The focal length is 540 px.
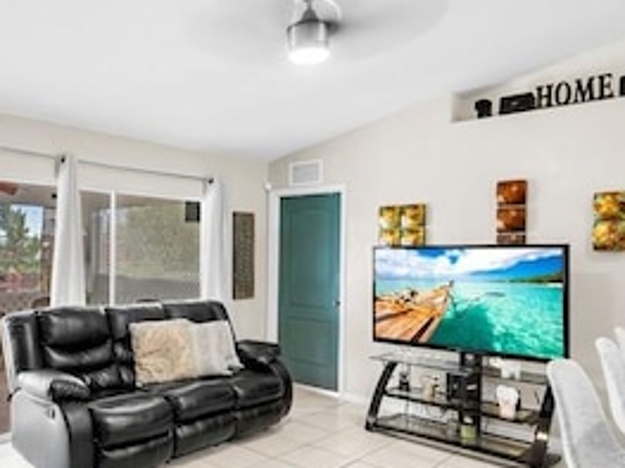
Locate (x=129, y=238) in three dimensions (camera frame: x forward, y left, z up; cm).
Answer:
(489, 180, -5)

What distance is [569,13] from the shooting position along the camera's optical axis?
12.7 feet

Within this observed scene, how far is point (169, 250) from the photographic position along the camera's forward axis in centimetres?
532

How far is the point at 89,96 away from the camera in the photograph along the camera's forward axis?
363cm

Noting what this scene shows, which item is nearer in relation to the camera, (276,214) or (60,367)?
(60,367)

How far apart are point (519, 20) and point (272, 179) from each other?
2.88 meters

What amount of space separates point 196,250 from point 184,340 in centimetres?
167

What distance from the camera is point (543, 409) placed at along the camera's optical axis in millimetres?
4177

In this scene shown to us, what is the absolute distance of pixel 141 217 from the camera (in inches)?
197

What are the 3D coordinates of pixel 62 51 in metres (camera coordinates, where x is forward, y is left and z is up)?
(2.97, 1.50, 1.09)

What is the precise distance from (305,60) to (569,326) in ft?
8.65

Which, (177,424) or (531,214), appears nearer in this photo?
(177,424)

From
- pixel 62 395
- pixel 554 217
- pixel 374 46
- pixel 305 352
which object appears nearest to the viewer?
pixel 62 395

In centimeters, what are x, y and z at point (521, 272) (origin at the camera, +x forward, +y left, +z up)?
(425, -133, -27)

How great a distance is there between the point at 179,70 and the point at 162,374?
84.8 inches

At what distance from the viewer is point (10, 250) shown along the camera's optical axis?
12.7 ft

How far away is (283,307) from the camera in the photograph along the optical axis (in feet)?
19.4

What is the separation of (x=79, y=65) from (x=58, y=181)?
46.7 inches

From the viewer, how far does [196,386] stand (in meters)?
3.68

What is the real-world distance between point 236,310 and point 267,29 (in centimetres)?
318

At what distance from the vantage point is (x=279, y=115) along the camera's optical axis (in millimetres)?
4724

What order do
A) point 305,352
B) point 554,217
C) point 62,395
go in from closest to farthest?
point 62,395 → point 554,217 → point 305,352
